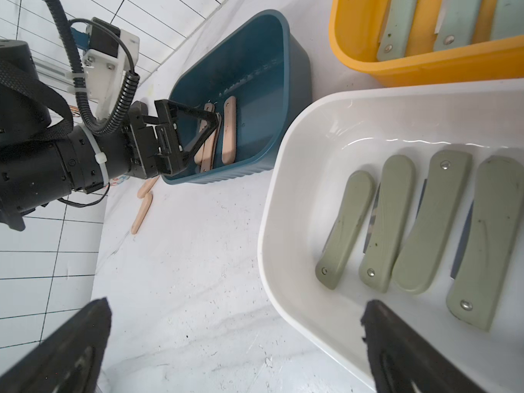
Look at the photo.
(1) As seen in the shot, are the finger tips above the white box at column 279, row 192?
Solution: no
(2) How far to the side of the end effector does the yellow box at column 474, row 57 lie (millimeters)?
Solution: right: 131 mm
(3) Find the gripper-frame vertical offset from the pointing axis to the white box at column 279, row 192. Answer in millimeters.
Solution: down: 32 mm
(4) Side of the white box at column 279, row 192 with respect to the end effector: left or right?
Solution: right
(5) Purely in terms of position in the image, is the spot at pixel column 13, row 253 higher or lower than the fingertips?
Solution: higher
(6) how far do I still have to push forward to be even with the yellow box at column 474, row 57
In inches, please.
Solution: around 3.5 in
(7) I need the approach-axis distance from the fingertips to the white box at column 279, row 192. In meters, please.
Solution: around 0.131 m
